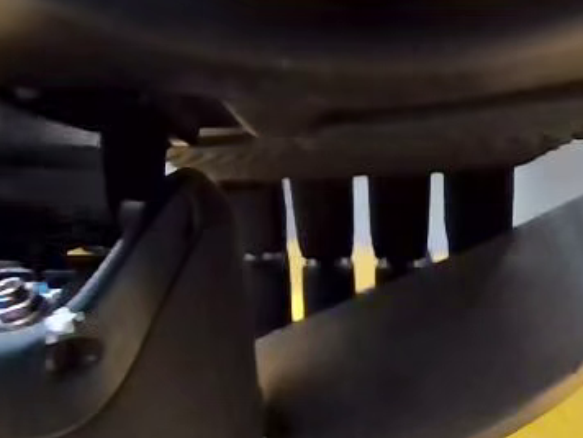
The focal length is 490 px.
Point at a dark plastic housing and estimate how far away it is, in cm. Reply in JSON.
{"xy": [505, 314], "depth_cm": 10.0}
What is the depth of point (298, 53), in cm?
5.2
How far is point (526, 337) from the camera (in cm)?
9.7
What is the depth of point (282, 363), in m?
0.096
